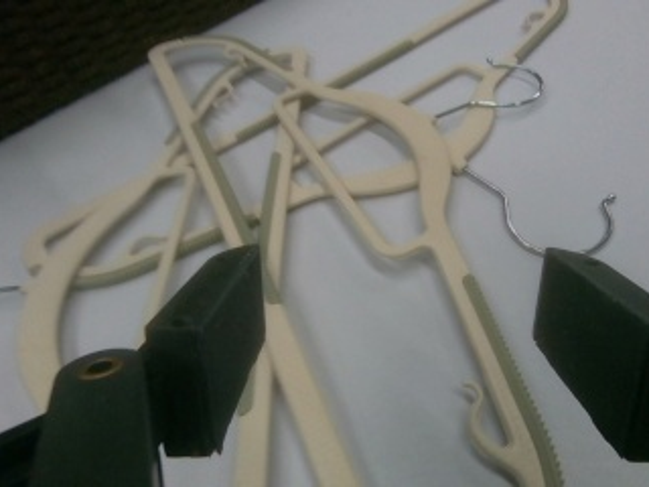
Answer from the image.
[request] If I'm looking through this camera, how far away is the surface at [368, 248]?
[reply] Its depth is about 20.9 centimeters.
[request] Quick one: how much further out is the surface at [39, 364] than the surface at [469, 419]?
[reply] About 5.3 centimeters.
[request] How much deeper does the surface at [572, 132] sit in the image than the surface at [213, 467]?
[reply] Something like 7.1 centimeters.
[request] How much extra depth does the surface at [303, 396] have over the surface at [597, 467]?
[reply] I'd say 3.5 centimeters.
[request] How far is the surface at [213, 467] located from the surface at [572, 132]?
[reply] Roughly 23.5 centimeters.
